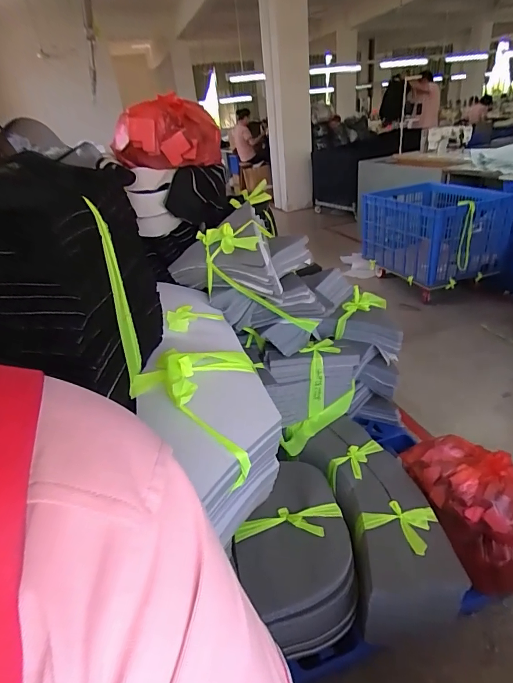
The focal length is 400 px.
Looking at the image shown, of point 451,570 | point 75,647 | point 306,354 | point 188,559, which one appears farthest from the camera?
point 306,354

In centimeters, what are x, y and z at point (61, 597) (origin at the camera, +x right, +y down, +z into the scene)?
(-6.4, 8.4, 13.1)

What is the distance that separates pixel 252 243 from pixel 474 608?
1.121 meters

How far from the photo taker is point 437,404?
1983 mm

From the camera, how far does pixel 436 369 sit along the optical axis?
2.100 metres

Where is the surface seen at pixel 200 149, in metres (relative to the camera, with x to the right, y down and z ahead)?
(-0.187, -0.644, 1.331)

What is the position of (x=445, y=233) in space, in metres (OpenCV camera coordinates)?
(1.119, -0.636, 2.350)

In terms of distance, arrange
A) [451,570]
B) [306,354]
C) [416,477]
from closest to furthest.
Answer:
[451,570]
[416,477]
[306,354]

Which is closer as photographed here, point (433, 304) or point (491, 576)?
point (491, 576)

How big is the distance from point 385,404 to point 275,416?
86.4 centimetres

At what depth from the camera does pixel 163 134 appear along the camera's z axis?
1.282 meters

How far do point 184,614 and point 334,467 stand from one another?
100.5 centimetres

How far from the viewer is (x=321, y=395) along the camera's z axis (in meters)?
1.256

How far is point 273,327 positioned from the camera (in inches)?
50.10

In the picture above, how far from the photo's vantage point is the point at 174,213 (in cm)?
137.8

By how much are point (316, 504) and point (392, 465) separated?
246 mm

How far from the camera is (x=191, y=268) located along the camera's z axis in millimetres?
1190

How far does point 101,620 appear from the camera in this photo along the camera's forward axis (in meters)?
0.134

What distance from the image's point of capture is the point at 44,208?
505 mm

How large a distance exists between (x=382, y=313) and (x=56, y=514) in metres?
2.567

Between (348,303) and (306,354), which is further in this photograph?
(348,303)

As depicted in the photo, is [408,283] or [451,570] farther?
[408,283]

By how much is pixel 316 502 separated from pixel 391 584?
24.2cm
